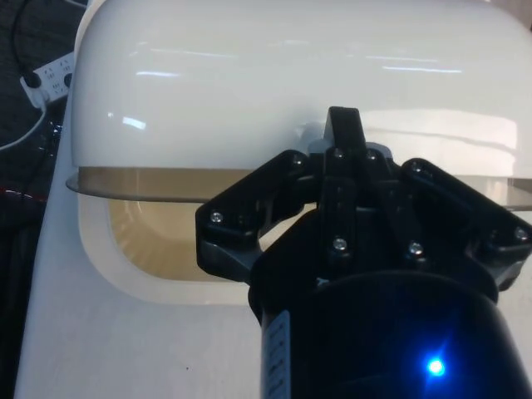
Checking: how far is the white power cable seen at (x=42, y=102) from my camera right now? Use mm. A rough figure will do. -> 1257 millimeters
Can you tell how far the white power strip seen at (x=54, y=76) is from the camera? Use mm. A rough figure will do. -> 1251 millimeters
